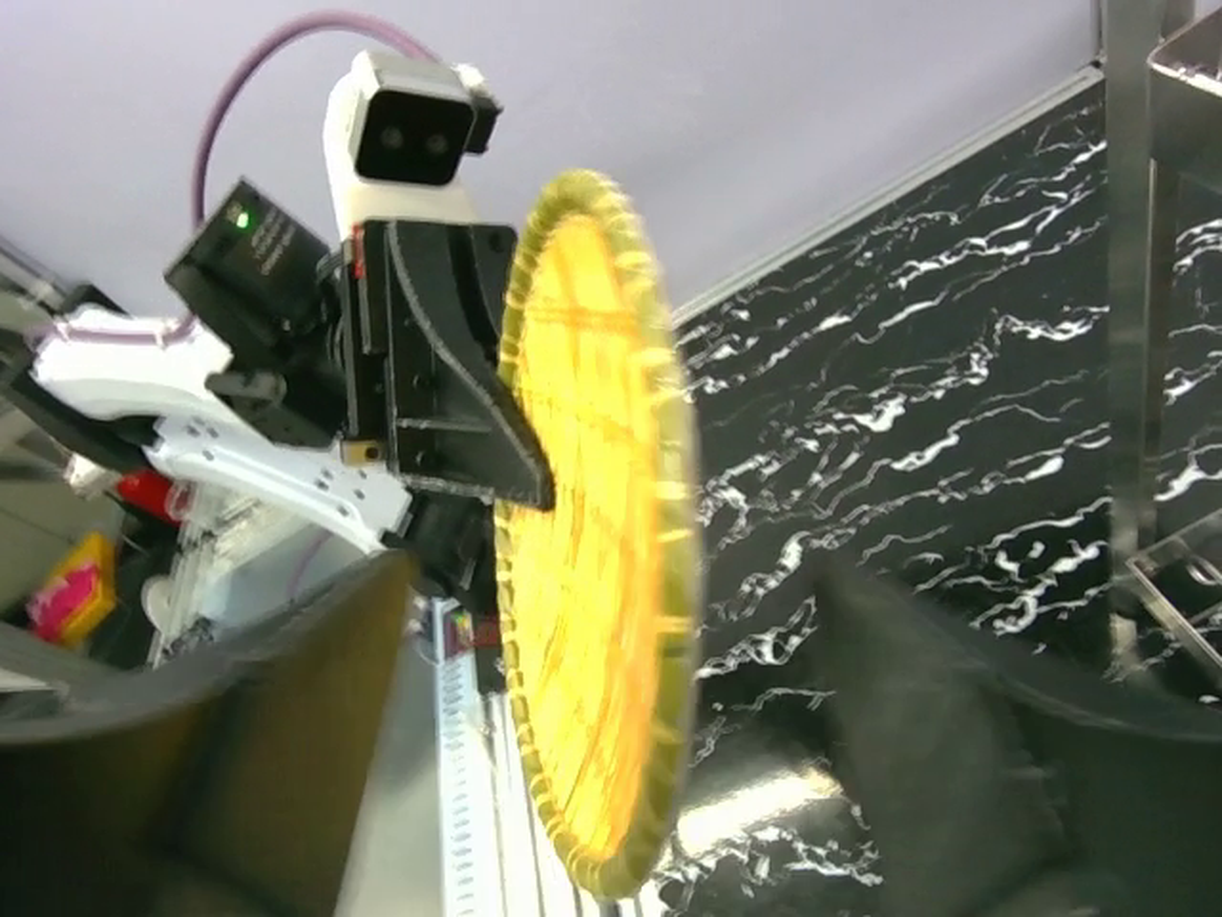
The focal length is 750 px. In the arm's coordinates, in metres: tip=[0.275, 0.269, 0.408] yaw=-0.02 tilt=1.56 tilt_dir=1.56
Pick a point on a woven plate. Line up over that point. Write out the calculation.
Woven plate: at (600, 572)
Spot straight below the gripper: (939, 895)
Gap right in the image ~ -0.027 m
Gap up in the image ~ 0.030 m
Image right, in the arm's axes = (cos(yaw), sin(yaw)) = (cos(-0.02), sin(-0.02)) = (1.000, -0.020)
Image up, in the arm's axes = (-sin(yaw), cos(yaw)) = (0.020, 1.000)
Move = gap right * image right + gap up * image up = -0.027 * (1.000, -0.020) + 0.030 * (0.020, 1.000) = (-0.026, 0.031) m
New position = tip + move = (0.275, 0.269) + (-0.026, 0.031) = (0.249, 0.300) m
Distance to move = sqrt((-0.026)**2 + 0.031**2) = 0.040 m
Lined up to begin with (within 0.02 m)? 0.040 >= 0.02, so no
